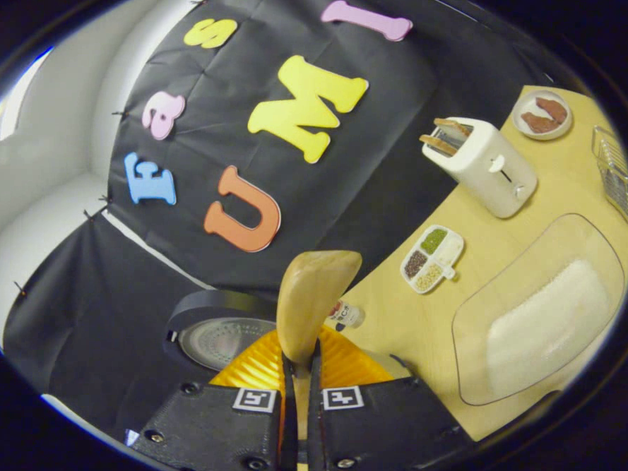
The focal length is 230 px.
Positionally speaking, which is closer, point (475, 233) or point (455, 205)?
point (475, 233)

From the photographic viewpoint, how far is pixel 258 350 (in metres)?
0.098

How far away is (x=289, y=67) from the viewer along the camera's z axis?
53.1 centimetres

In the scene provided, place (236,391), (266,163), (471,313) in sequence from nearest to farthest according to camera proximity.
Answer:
(236,391) → (471,313) → (266,163)

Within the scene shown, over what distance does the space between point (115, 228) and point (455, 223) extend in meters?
1.453

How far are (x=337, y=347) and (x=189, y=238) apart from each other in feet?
3.103

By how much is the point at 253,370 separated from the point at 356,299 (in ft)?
2.345

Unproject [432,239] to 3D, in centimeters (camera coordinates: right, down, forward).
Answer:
(30.5, 1.0, 52.5)

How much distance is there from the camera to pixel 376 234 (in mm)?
731

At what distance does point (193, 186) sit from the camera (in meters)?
0.779

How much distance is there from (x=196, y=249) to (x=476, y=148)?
1021 millimetres

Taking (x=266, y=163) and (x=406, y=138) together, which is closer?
(x=406, y=138)

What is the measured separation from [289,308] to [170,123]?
0.956m

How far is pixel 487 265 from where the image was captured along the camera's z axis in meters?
0.328

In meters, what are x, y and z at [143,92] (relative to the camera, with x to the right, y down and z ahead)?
(-0.735, -0.732, 0.581)

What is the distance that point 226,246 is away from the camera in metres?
0.861

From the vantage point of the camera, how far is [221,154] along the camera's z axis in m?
0.712

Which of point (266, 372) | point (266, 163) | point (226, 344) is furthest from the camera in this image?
point (266, 163)

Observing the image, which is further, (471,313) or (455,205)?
(455,205)

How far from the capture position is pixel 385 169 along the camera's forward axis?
63.2cm

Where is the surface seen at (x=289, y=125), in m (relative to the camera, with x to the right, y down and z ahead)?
(-0.068, -0.393, 0.632)

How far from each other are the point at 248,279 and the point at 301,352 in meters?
0.867

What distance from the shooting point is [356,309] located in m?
0.570
